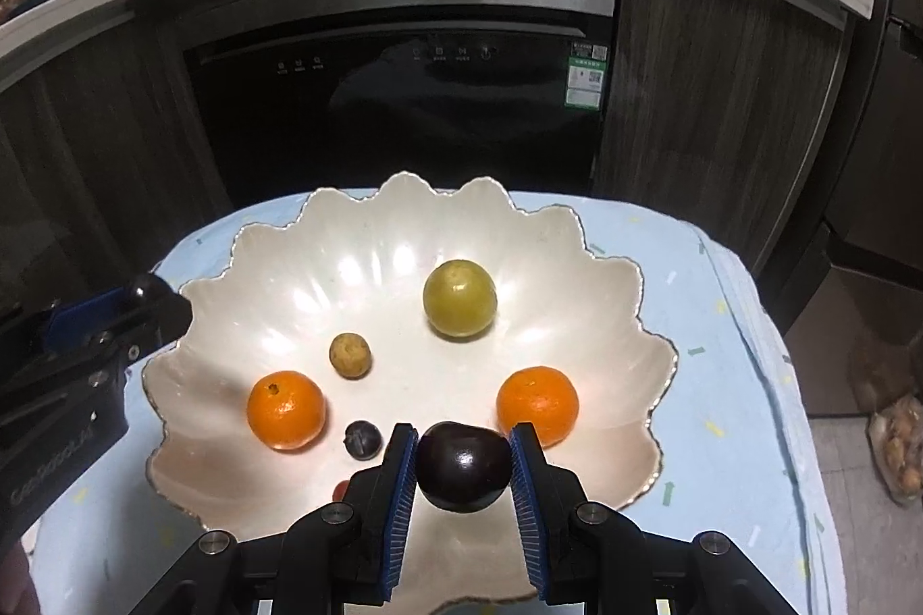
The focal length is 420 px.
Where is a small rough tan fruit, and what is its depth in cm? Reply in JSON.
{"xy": [351, 356], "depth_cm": 23.9}
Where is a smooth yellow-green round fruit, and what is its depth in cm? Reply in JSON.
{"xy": [460, 296], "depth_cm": 24.6}
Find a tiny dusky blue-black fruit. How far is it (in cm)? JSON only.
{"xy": [362, 439], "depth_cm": 21.2}
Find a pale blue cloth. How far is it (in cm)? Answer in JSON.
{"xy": [711, 384], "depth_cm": 24.3}
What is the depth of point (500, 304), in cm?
28.4
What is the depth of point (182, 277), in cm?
32.3
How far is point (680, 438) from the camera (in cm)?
22.1
